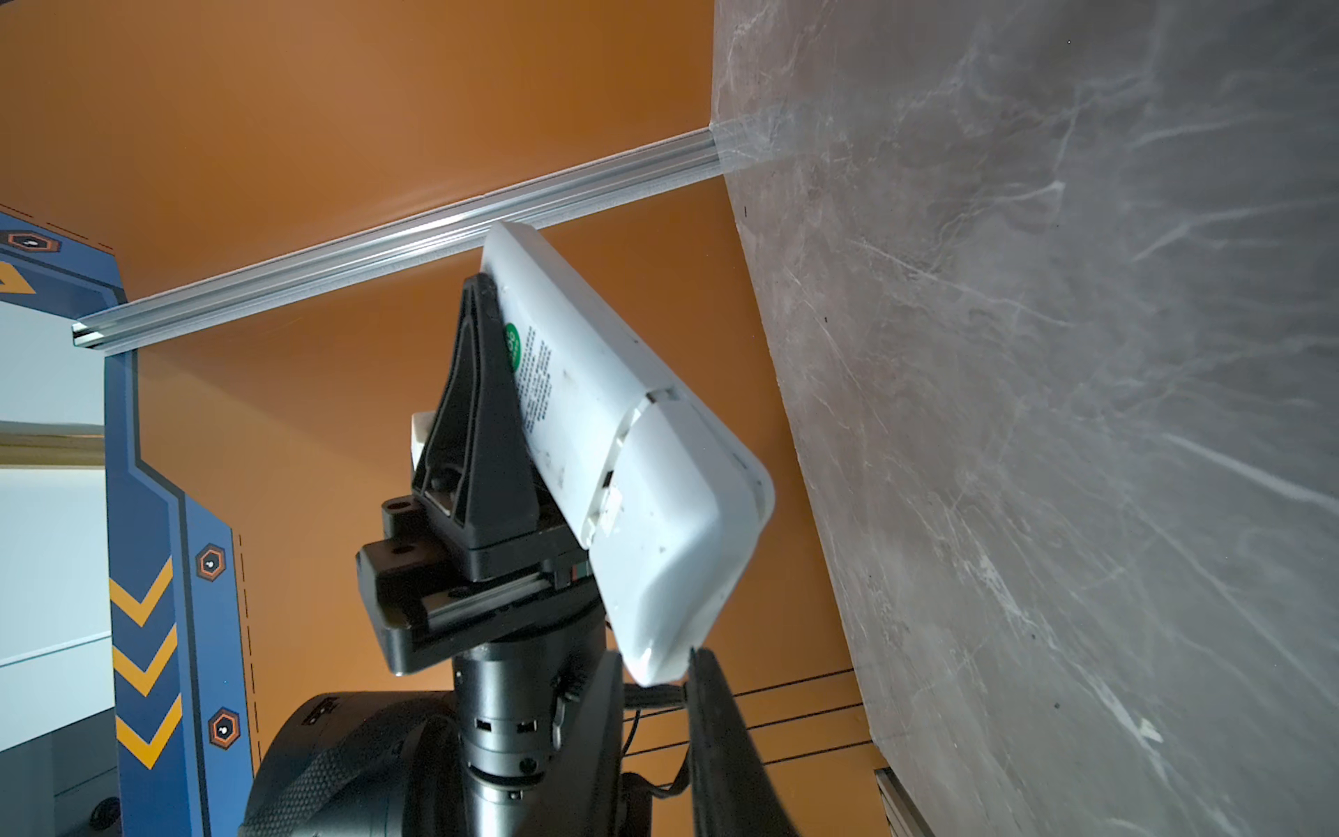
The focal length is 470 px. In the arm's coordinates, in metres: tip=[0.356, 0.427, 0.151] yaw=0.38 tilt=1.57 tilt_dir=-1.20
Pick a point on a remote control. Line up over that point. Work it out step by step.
Remote control: at (617, 435)
Going straight down, the gripper lands: right of the picture
Offset right in the picture ≈ -0.034 m
Offset up in the picture ≈ -0.034 m
Picture right, in the arm's axes = (cos(yaw), sin(yaw)) = (cos(0.38), sin(0.38)) = (0.929, 0.371)
Picture up, in the arm's axes = (-sin(yaw), cos(yaw)) = (-0.371, 0.929)
Move = offset right × picture right + offset up × picture up = -0.034 × (0.929, 0.371) + (-0.034) × (-0.371, 0.929) = (-0.019, -0.044) m
New position = tip + move = (0.356, 0.427) + (-0.019, -0.044) = (0.337, 0.383) m
Length of the move = √((-0.019)² + (-0.044)²) = 0.048 m
Already lined up (within 0.02 m)? 0.048 ≥ 0.02, so no
